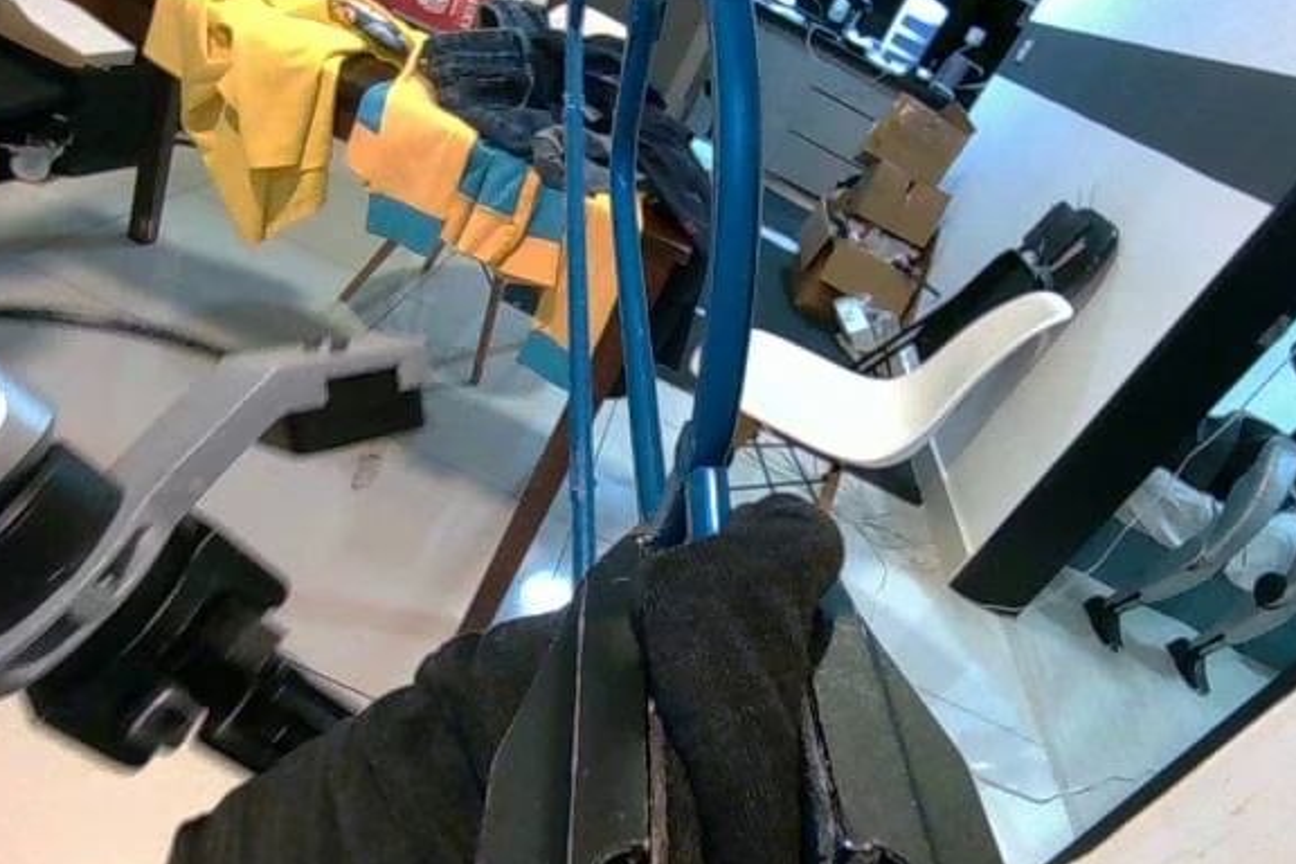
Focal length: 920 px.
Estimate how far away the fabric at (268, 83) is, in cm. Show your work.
Real span: about 21.6 cm
Endpoints: (184, 127), (360, 37)
Span in the image = sqrt((360 - 184)^2 + (127 - 37)^2) = 198 px
Distance = focal length * real span / span in the image = 920 * 21.6 / 198 = 100.4 cm
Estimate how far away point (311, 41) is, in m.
0.950
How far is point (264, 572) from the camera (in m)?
0.248
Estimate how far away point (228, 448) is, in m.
0.228
